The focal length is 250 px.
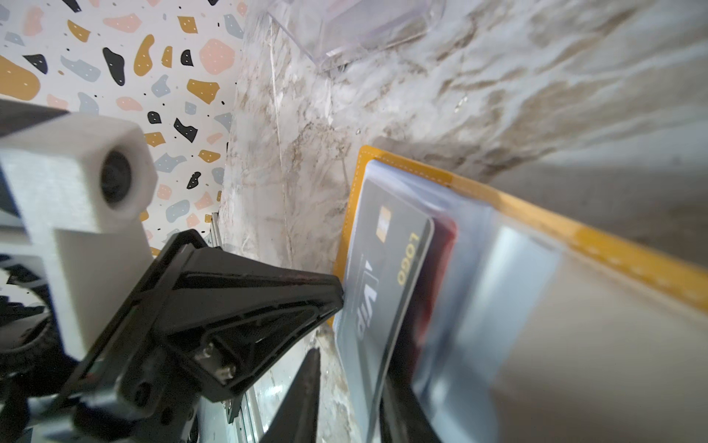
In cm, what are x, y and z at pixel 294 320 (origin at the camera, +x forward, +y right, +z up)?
(13.3, -2.9, -5.1)

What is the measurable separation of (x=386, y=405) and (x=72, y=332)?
0.12m

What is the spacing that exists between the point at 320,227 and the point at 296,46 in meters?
0.17

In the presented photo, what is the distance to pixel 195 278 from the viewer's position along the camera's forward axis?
123mm

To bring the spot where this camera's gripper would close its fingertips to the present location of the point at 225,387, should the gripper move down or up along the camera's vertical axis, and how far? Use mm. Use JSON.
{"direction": "down", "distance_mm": 30}

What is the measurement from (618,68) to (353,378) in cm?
12.7

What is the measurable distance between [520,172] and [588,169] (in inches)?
0.61

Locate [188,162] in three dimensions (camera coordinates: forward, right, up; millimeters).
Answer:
(531, -342, 113)

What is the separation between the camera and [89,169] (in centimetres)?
7.3

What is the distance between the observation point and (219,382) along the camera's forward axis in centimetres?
12.5

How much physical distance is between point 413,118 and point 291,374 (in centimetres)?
19.8

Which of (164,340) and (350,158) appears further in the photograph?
(350,158)

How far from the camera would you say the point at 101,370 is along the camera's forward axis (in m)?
0.09

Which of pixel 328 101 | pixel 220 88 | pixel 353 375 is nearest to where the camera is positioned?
pixel 353 375

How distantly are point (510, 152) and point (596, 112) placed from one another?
21 millimetres

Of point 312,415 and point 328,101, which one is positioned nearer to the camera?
point 312,415

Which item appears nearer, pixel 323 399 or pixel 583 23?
pixel 583 23

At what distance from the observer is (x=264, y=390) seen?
0.25 m

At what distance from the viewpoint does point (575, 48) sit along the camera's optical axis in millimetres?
69

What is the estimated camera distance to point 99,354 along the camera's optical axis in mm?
98

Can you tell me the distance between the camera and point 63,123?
7.8cm

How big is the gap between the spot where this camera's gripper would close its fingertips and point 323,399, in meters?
0.09

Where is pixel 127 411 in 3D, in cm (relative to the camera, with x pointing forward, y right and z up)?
(9.0, -8.0, -6.6)

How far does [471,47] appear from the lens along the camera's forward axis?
0.09 m

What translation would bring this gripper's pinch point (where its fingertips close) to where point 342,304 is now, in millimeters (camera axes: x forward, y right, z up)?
(34, -2, 9)

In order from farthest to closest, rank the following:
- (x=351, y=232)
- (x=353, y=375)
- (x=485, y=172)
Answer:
(x=351, y=232) > (x=353, y=375) > (x=485, y=172)

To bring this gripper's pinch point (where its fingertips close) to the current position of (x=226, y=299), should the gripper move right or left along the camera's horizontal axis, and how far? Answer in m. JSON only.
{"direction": "left", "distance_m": 0.055}
